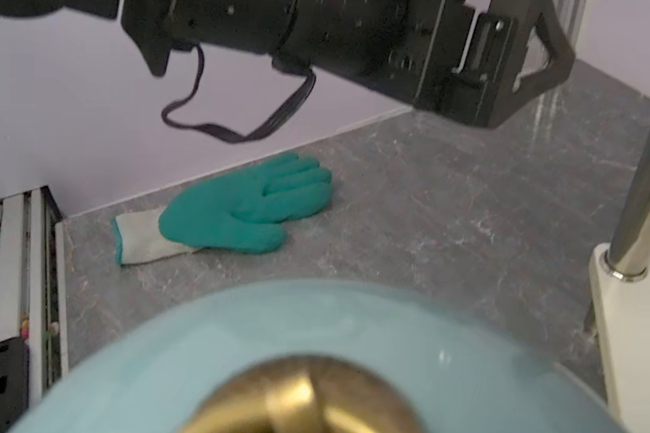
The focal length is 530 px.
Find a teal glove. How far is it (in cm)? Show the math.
Pixel: (235, 208)
Opposite edges: (118, 257), (331, 184)
Size in the image = √((331 − 118)² + (257 − 184)²) = 225 px
Actual size ≈ 21.9 cm
Depth = focal length × actual size / size in the image = 530 × 21.9 / 225 = 51.6 cm
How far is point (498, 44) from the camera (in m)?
0.209
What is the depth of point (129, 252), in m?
0.510
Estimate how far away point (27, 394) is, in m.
0.410
